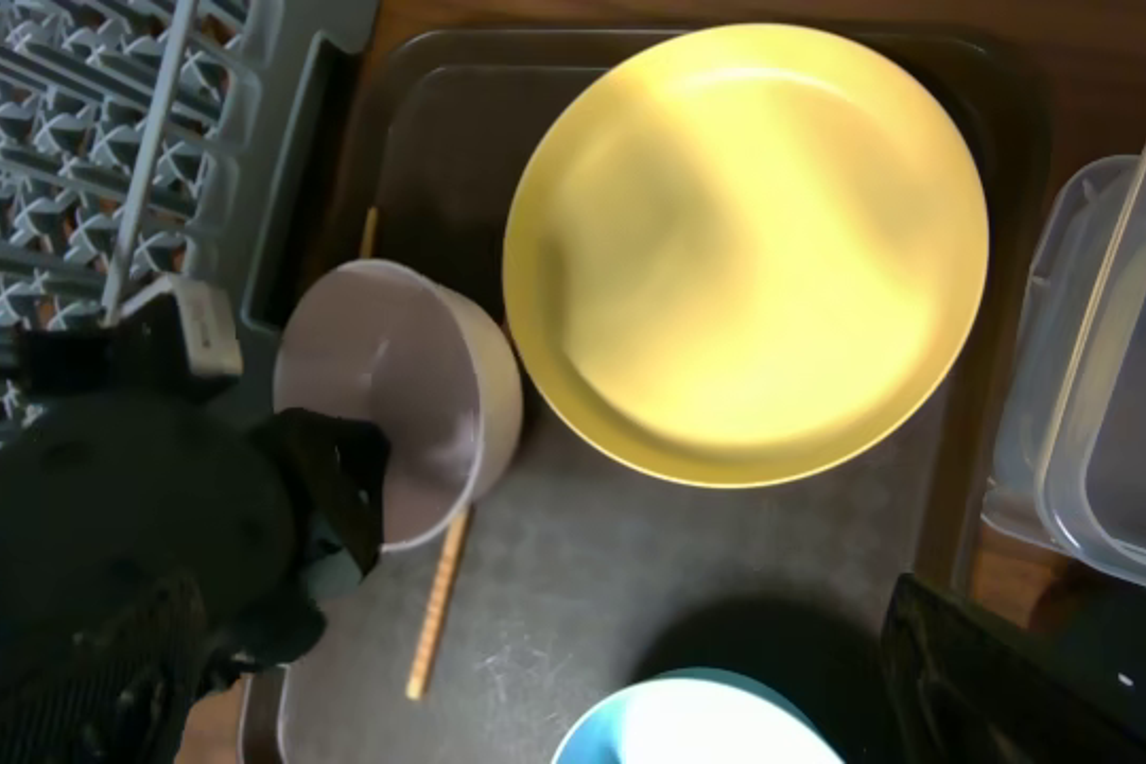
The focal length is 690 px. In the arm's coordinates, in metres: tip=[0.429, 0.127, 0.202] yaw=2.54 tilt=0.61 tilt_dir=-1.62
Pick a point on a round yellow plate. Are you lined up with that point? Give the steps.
Round yellow plate: pixel (743, 242)
Where the gripper would land if lowered straight down: (709, 501)
Gap right in the picture ~ 0.016 m
Gap up in the picture ~ 0.108 m
Picture right, in the arm's axes = (cos(yaw), sin(yaw)) = (cos(2.54), sin(2.54)) = (-0.824, 0.566)
Picture up, in the arm's axes = (-sin(yaw), cos(yaw)) = (-0.566, -0.824)
Move = gap right * picture right + gap up * picture up = 0.016 * (-0.824, 0.566) + 0.108 * (-0.566, -0.824) = (-0.074, -0.080) m
Goal = tip + move = (0.429, 0.127) + (-0.074, -0.080) = (0.355, 0.047) m
Distance to move = sqrt((-0.074)**2 + (-0.080)**2) = 0.109 m
Lined up (within 0.02 m)? 0.109 >= 0.02, so no
